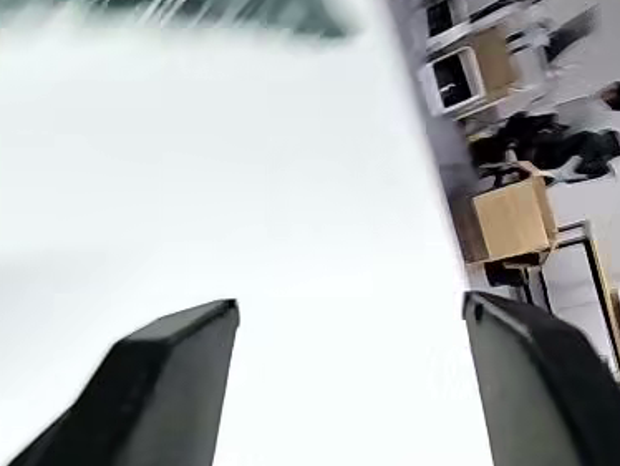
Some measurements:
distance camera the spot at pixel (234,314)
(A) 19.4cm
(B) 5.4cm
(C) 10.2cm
(C)
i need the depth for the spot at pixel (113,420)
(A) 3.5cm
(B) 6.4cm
(B)
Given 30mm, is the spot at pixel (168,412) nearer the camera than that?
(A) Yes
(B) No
(B)
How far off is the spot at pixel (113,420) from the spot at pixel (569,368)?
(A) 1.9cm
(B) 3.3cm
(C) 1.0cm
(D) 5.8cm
(D)
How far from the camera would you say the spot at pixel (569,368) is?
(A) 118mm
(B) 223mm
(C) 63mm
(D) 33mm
(C)
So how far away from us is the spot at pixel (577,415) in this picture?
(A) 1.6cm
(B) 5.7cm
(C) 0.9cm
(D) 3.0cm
(B)
